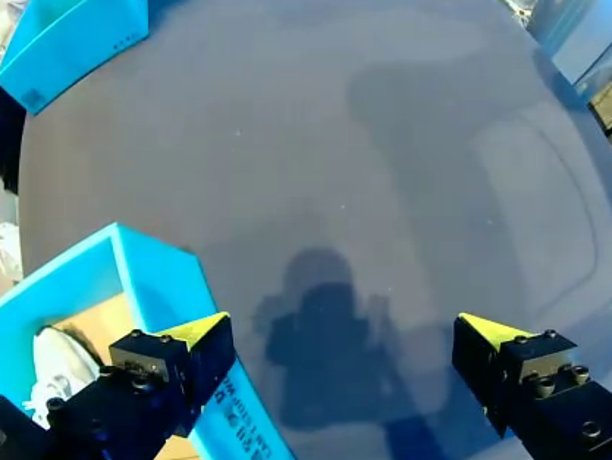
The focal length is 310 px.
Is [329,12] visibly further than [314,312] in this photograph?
Yes

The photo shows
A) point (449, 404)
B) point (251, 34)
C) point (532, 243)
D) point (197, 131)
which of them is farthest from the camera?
point (251, 34)

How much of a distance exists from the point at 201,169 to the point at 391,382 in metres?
0.318

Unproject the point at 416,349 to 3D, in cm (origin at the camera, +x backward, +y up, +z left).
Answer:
(-29.2, -12.6, -11.0)

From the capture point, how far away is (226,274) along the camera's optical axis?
324 mm

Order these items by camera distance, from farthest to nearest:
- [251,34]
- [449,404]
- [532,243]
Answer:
1. [251,34]
2. [532,243]
3. [449,404]

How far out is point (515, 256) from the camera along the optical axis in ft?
0.993

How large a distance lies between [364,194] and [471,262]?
14.2 centimetres

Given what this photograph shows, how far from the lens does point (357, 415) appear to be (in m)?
0.281

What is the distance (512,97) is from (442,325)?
33.7cm

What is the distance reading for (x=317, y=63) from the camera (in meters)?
0.377

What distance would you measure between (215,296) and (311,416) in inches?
6.41

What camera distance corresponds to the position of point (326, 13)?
0.402 m

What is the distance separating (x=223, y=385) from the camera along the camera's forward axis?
0.236 metres

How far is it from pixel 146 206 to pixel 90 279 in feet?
0.427

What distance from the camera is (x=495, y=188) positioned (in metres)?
0.322

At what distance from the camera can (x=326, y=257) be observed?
320 mm

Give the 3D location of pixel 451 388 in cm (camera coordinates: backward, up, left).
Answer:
(-27.8, -17.7, -14.9)

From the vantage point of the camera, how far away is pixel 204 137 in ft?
1.191

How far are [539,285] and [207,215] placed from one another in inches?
15.74

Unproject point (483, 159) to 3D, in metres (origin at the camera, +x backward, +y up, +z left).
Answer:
(-0.331, 0.084, -0.218)

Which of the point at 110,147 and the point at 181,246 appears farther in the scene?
the point at 110,147
